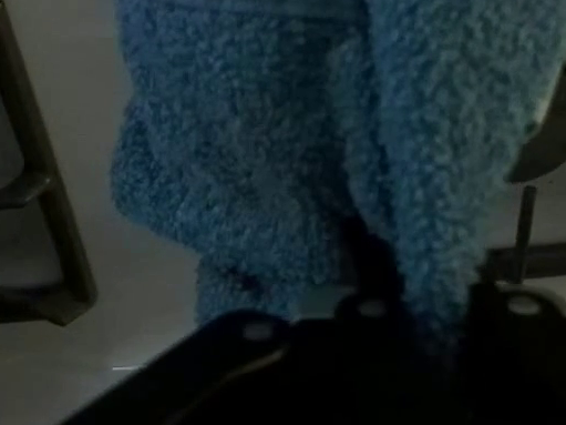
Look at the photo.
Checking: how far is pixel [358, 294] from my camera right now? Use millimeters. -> 134 millimeters.
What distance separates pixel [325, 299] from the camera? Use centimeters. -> 16.3 centimeters.
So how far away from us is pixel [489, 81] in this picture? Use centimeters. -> 12.1 centimeters.
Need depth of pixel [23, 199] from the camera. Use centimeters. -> 47.4 centimeters.
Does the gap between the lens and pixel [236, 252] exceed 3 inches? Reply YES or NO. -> YES.
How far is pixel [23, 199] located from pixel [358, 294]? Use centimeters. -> 37.8 centimeters.
